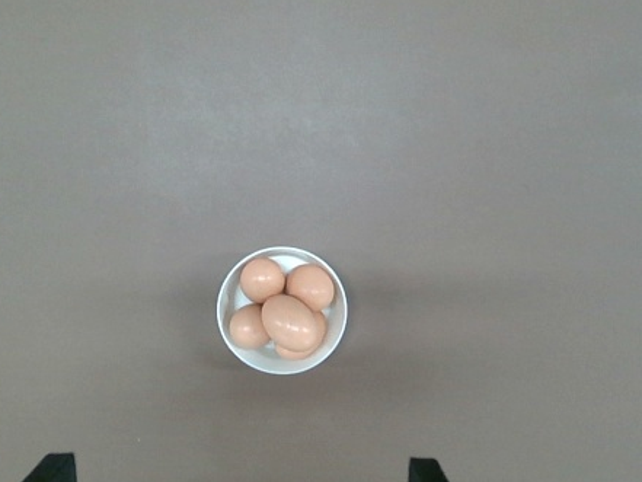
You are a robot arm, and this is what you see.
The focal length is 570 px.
If claim one is that the bowl at x=230, y=299 is narrower than the egg at x=262, y=275 and claim two is that the bowl at x=230, y=299 is wider than the egg at x=262, y=275, which is mistaken, claim two or claim one?
claim one
Would someone be mistaken to describe the egg at x=262, y=275 as bigger than the bowl at x=230, y=299?
yes
